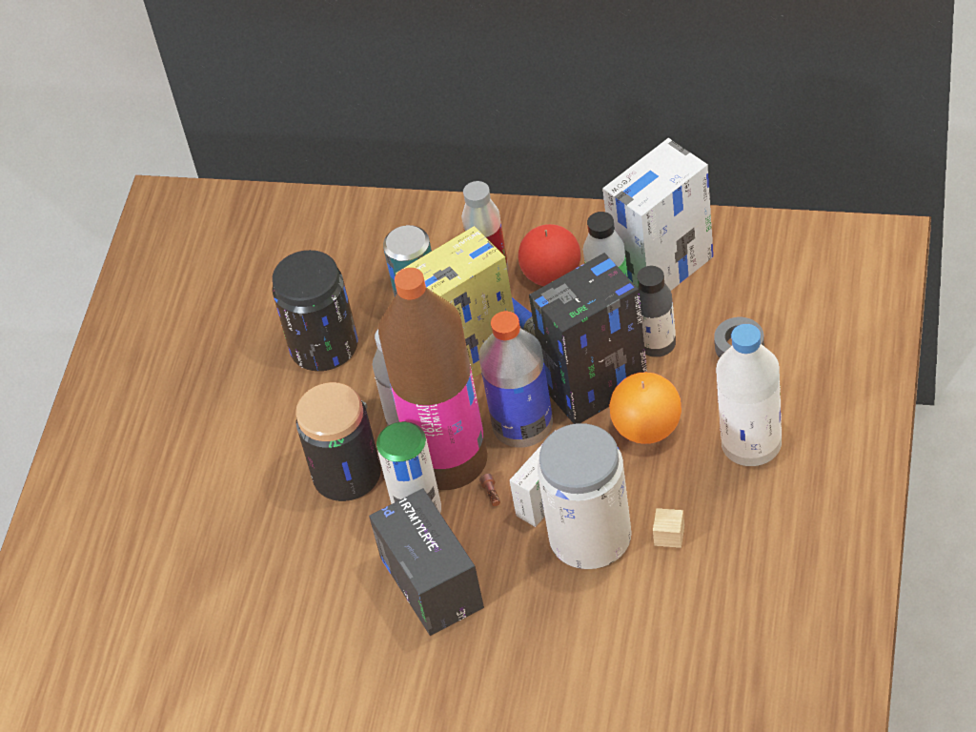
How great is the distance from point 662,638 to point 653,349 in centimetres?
37.7

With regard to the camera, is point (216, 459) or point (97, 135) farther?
point (97, 135)

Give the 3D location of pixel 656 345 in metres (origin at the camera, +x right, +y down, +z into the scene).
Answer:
(0.191, -0.023, 2.699)

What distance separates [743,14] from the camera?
9.354ft

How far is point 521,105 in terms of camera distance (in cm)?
304.3

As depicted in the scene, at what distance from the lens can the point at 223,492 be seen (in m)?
2.67

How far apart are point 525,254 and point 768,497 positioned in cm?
42.0

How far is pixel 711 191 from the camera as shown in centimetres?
310.8

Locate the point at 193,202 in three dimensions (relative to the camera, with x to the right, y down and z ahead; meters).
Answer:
(-0.367, -0.204, 2.954)

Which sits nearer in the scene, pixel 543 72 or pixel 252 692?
pixel 252 692

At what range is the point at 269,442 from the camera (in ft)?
8.87

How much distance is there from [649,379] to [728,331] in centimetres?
15.1

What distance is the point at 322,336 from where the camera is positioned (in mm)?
2707

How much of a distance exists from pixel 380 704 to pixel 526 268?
574 mm

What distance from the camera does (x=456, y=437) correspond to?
256.5 centimetres

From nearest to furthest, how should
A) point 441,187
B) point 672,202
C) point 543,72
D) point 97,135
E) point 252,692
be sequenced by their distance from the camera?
1. point 252,692
2. point 672,202
3. point 543,72
4. point 441,187
5. point 97,135

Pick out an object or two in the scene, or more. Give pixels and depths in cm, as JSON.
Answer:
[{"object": "bottle", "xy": [656, 312], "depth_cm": 265.3}]

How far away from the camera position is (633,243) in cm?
269.6
